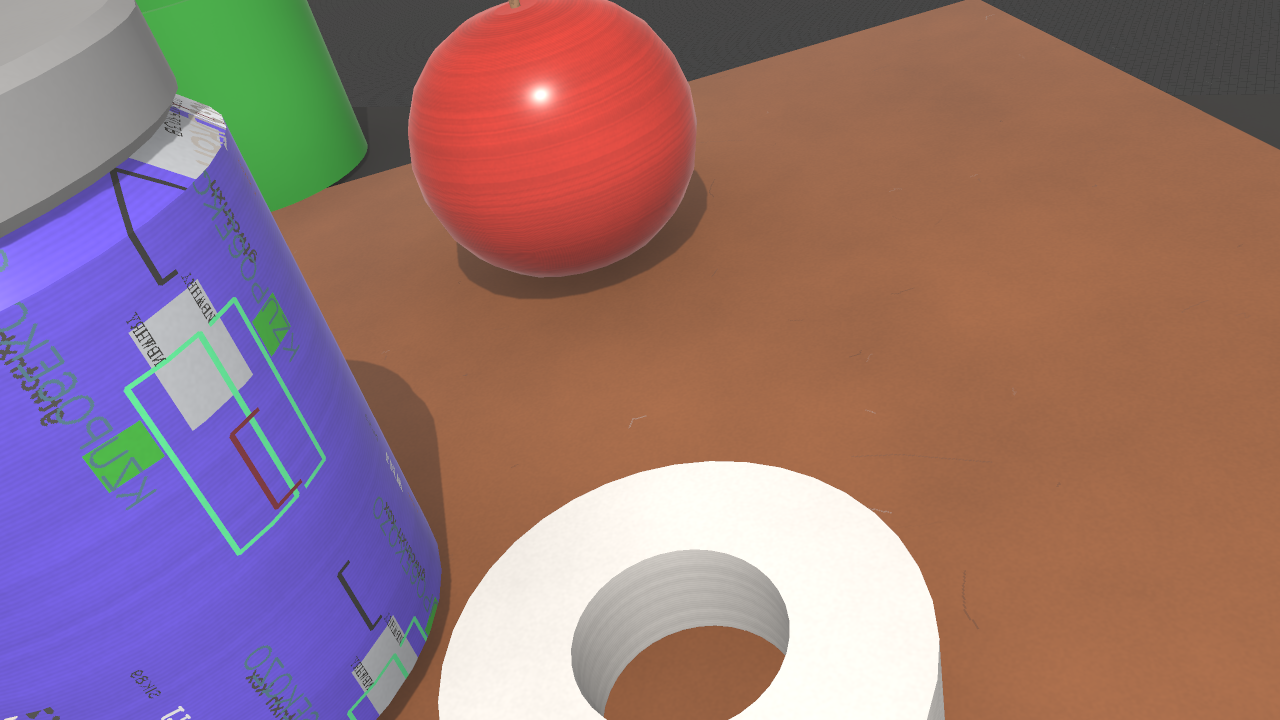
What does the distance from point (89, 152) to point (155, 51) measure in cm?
2.4

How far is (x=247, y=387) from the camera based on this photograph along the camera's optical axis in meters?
0.126

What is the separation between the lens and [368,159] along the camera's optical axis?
0.382 metres

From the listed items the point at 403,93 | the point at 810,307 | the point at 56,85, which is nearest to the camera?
the point at 56,85

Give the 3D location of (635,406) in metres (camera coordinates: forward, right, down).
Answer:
(0.214, -0.001, 0.010)

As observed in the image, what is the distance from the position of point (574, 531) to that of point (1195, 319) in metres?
0.134

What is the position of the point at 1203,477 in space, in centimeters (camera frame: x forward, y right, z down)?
(16.3, 9.6, 2.0)

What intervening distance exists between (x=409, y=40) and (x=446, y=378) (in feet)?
12.349

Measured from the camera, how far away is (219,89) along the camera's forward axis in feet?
1.078

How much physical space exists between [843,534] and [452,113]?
0.138 meters

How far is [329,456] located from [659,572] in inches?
2.13

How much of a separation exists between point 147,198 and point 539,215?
12.1cm

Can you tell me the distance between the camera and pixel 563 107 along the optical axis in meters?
0.219

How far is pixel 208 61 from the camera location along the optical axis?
32.3 centimetres

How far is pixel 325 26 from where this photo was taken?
13.760ft

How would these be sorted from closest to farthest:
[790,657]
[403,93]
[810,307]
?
[790,657], [810,307], [403,93]

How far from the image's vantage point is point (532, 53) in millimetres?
222

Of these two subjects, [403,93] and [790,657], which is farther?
[403,93]

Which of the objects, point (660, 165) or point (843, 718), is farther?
point (660, 165)

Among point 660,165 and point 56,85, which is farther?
point 660,165

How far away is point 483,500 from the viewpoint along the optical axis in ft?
0.657

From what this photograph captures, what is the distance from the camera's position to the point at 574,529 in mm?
160

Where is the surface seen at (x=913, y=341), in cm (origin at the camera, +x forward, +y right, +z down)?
(21.0, 6.0, -0.4)
